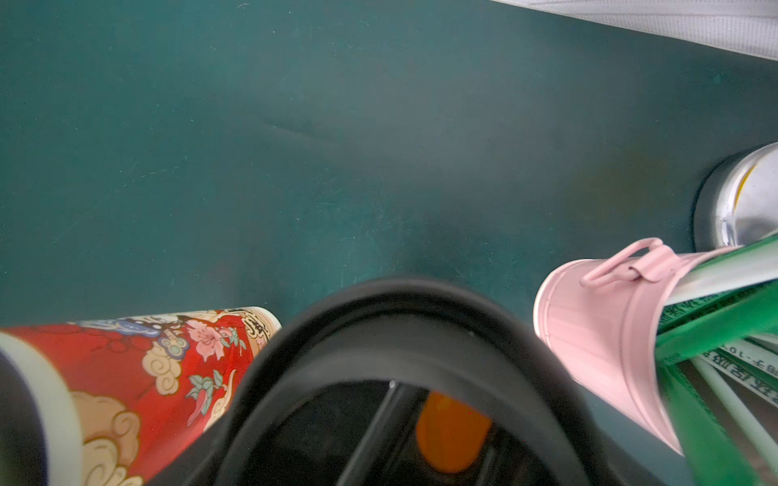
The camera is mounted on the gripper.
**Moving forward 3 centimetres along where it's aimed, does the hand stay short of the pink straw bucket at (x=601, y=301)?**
Yes.

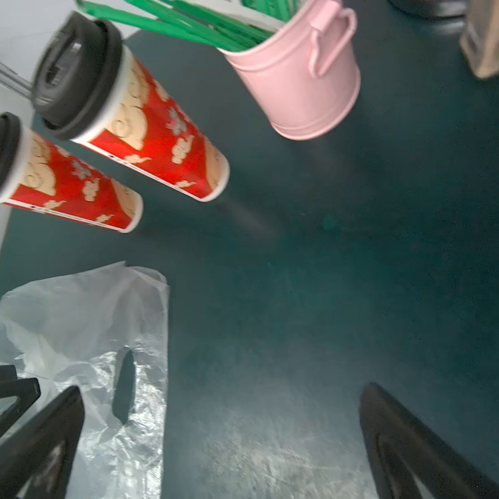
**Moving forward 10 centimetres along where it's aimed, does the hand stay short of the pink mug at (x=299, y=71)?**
Yes.

